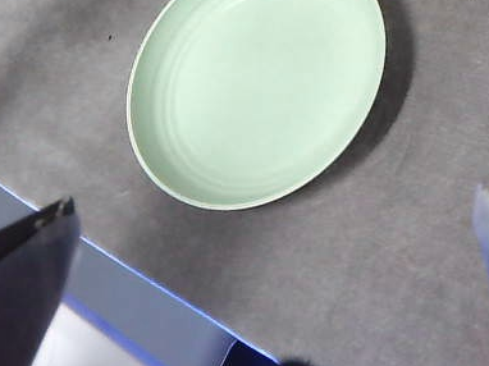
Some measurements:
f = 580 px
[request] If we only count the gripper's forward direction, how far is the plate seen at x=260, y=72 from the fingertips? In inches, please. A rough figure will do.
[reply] 11 in
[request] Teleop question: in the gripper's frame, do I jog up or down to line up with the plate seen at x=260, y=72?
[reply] down
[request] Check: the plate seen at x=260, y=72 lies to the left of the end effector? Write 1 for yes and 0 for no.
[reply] 1
